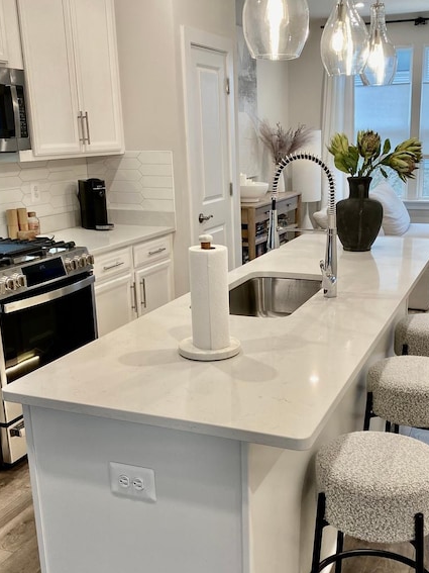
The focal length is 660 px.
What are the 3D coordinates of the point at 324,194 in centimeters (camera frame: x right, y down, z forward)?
(140, -117, 835)

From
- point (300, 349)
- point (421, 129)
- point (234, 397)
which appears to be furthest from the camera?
point (421, 129)

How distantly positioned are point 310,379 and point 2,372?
6.00 feet

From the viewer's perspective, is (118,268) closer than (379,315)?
No

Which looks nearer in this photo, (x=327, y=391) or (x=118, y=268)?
(x=327, y=391)

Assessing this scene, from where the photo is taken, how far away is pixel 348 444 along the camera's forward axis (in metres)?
1.92

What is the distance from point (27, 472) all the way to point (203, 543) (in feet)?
5.99

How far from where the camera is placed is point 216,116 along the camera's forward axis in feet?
15.6

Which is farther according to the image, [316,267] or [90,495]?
[316,267]

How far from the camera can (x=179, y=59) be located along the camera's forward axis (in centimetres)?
421

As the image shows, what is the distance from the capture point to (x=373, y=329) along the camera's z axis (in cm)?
208

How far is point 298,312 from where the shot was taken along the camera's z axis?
7.53 feet

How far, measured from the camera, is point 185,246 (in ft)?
14.6

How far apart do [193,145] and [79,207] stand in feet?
2.87

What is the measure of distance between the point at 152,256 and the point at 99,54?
4.16 feet

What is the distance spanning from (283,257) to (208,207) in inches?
60.2

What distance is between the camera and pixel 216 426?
141 cm

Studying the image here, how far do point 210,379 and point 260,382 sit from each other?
13 centimetres

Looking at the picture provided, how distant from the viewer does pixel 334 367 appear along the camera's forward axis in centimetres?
176

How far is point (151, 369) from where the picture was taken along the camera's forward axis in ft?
5.84

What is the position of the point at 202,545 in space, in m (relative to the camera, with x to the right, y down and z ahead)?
(-0.03, 0.63, 1.58)

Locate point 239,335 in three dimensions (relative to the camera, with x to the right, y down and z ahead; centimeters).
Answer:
(8, 15, 206)

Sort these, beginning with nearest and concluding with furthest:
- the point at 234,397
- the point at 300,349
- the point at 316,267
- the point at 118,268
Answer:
1. the point at 234,397
2. the point at 300,349
3. the point at 316,267
4. the point at 118,268
